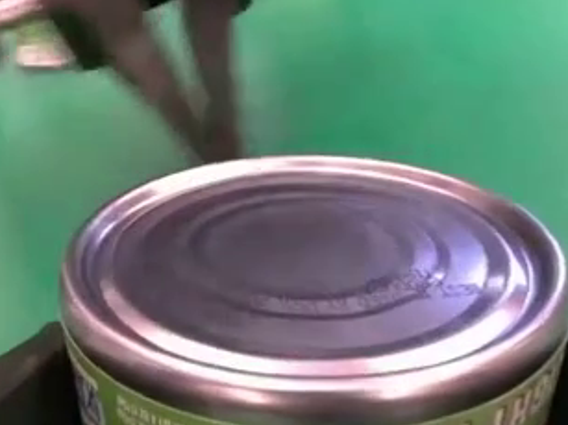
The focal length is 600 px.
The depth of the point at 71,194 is 23 cm.
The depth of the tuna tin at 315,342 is 8 cm.
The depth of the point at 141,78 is 19 cm.
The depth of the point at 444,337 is 8 cm.
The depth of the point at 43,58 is 38 cm.
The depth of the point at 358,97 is 26 cm.
